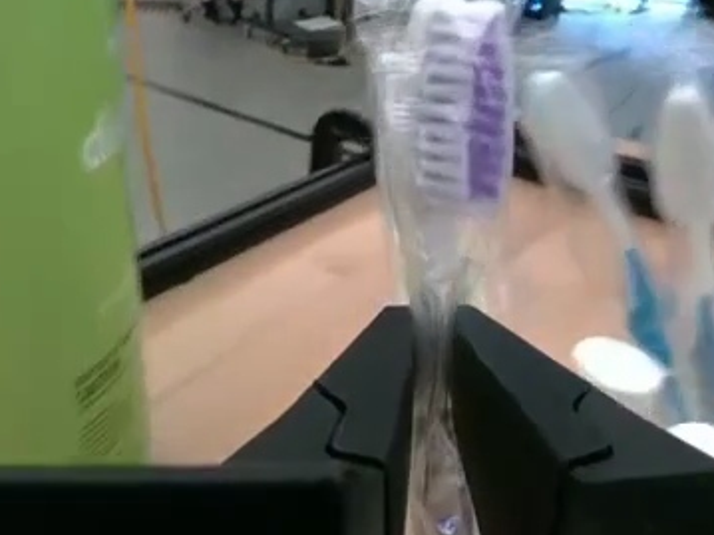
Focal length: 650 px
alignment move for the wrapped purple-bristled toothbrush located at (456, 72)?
right by 4 millimetres; up by 42 millimetres

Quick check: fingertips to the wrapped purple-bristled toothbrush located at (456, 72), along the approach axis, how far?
roughly 7 millimetres

